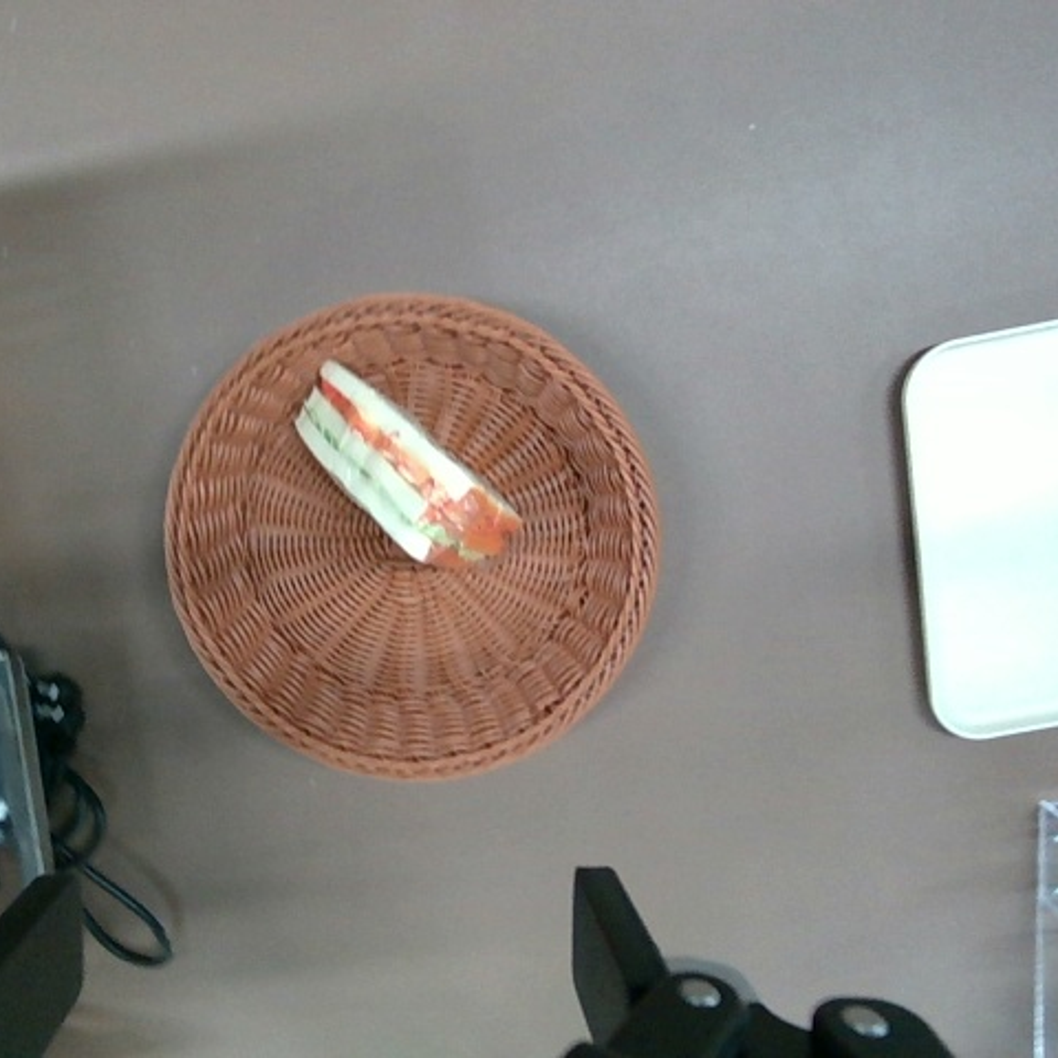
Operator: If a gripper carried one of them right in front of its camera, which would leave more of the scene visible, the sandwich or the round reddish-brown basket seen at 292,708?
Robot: The sandwich.
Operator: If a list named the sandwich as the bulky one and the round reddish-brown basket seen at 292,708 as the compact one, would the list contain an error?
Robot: Yes.
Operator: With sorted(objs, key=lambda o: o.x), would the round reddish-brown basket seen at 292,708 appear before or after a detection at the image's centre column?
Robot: Before.
